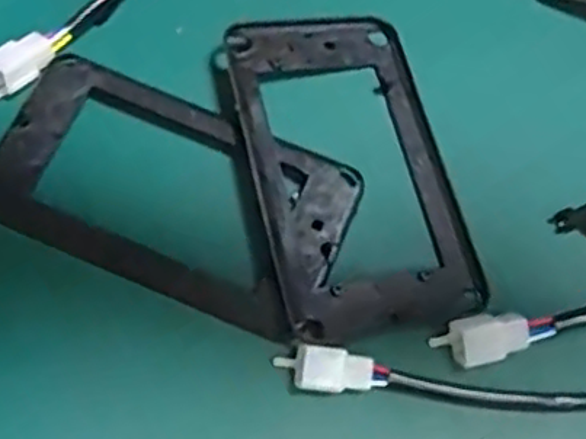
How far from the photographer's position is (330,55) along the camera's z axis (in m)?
0.41

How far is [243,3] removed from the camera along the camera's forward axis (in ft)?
1.38

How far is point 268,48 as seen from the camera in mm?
396

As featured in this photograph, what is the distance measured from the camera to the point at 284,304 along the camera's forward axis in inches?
13.72

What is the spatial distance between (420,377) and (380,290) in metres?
0.04

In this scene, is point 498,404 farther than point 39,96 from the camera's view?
No

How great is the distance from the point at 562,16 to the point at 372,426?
0.24 meters

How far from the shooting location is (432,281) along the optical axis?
0.36 meters

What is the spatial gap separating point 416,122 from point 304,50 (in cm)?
6.4

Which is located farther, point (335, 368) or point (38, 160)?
point (38, 160)

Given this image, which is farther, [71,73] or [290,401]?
[71,73]

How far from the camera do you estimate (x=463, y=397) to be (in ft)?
1.13

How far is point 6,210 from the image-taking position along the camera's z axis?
35.9 cm

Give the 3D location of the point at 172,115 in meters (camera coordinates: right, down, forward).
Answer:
(-0.055, -0.048, 0.383)

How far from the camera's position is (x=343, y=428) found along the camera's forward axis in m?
0.34

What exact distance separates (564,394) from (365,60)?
0.586 feet

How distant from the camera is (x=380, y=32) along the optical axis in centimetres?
41.8

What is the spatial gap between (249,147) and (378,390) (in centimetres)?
11.8

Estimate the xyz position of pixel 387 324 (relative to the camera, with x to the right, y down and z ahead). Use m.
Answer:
(0.039, 0.044, 0.349)

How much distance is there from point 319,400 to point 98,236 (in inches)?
4.61

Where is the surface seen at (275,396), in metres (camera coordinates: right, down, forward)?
(-0.007, 0.072, 0.340)
